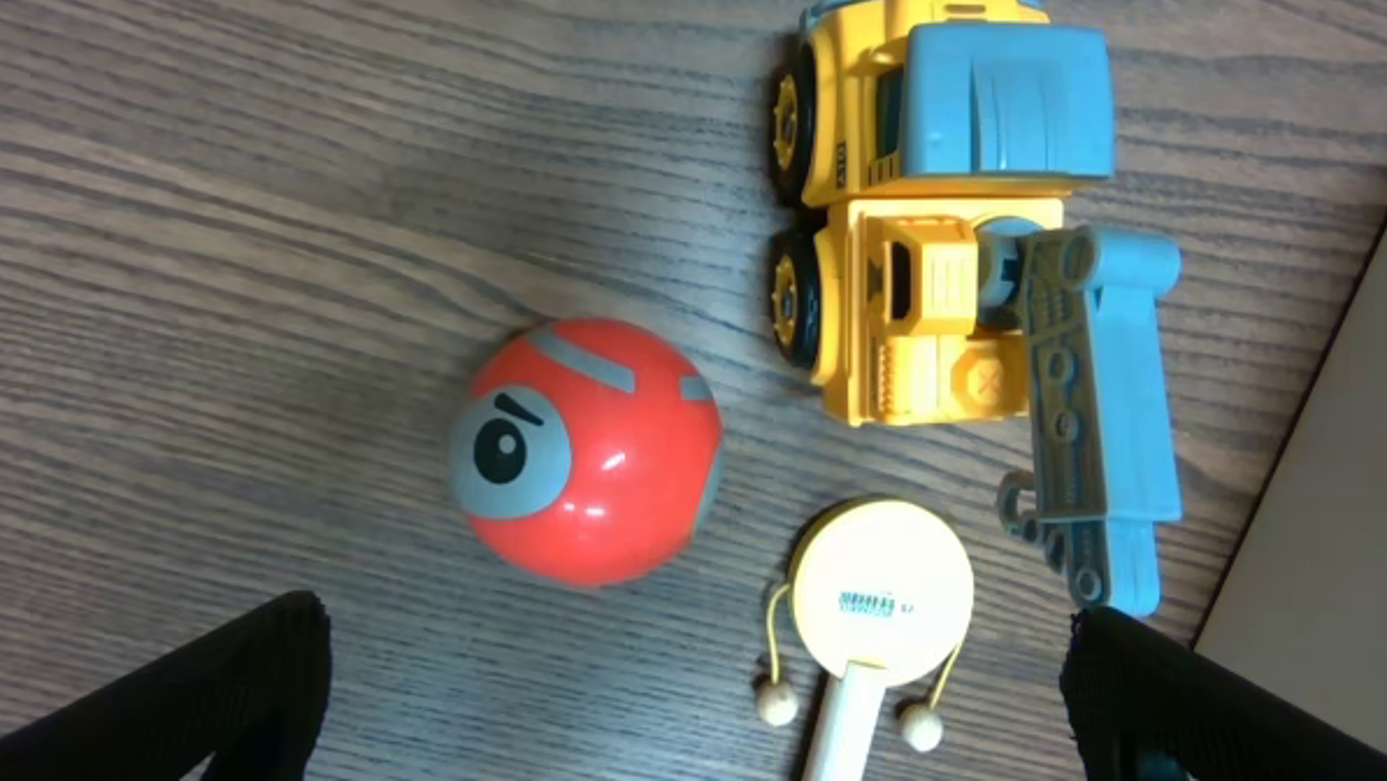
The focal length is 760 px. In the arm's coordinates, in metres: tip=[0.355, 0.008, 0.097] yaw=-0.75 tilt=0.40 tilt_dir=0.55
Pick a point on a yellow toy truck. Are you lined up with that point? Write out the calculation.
Yellow toy truck: pixel (939, 94)
Going straight down, the gripper lands at: (667, 518)
Gap right in the image ~ 0.047 m
Gap up in the image ~ 0.079 m
Image right, in the arm's axes = (cos(yaw), sin(yaw)) = (cos(-0.75), sin(-0.75)) = (0.732, -0.682)
Image up, in the arm's axes = (-sin(yaw), cos(yaw)) = (0.682, 0.732)
Move = gap right * image right + gap up * image up = 0.047 * (0.732, -0.682) + 0.079 * (0.682, 0.732) = (0.088, 0.026) m
Goal = tip + move = (0.355, 0.008) + (0.088, 0.026) = (0.443, 0.034) m
Length of the move = sqrt(0.088**2 + 0.026**2) = 0.092 m
Lined up (within 0.02 m)? 0.092 >= 0.02, so no
